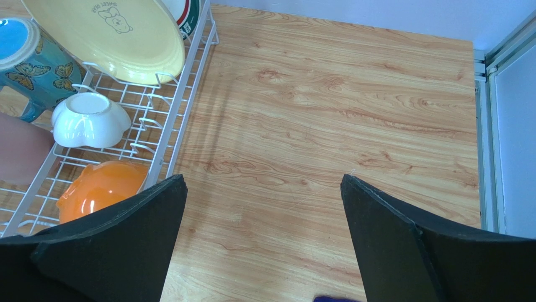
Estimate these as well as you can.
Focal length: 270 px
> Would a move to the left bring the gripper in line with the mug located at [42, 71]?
yes
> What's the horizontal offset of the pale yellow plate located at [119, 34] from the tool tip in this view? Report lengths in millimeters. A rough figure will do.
left: 203 mm
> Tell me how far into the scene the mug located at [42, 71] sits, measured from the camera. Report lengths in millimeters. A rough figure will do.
353 mm
